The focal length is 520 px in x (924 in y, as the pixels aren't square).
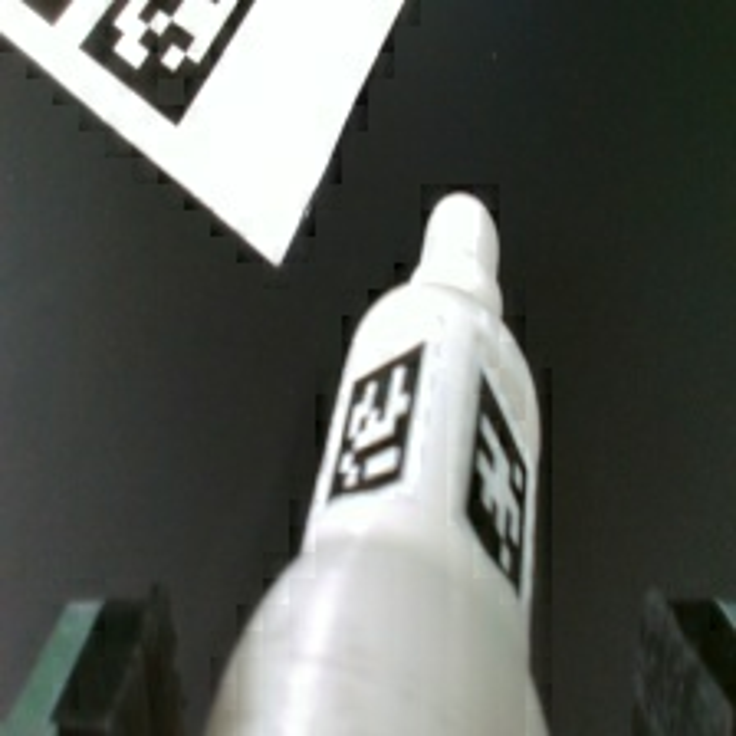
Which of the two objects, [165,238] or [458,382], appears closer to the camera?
[458,382]

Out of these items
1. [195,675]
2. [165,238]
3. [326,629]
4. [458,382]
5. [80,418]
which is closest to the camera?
[326,629]

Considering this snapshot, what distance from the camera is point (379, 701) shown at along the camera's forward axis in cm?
6.8

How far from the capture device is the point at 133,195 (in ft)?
0.557

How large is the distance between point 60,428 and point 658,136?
19.8cm

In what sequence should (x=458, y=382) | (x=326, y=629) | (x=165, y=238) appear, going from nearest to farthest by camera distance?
(x=326, y=629) → (x=458, y=382) → (x=165, y=238)

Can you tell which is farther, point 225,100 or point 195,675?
point 225,100

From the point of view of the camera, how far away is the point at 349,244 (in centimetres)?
16.5

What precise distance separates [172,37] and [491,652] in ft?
0.570

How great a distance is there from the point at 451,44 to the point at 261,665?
159mm

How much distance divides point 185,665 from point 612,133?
166mm

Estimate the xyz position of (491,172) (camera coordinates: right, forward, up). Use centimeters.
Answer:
(4.0, 17.6, 3.6)

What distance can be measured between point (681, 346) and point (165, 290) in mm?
156

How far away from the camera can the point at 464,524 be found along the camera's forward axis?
8.5cm

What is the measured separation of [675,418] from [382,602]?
0.370 feet

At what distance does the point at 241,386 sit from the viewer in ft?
0.487

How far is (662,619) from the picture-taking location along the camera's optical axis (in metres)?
0.079

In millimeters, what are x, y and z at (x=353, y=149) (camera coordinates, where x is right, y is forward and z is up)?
(-7, 178, 41)

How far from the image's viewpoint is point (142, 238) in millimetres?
164

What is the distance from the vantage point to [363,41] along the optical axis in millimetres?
195

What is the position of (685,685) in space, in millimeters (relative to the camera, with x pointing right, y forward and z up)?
(44, 73, -25)

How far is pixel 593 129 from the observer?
18.4 centimetres

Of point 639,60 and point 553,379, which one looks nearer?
point 553,379
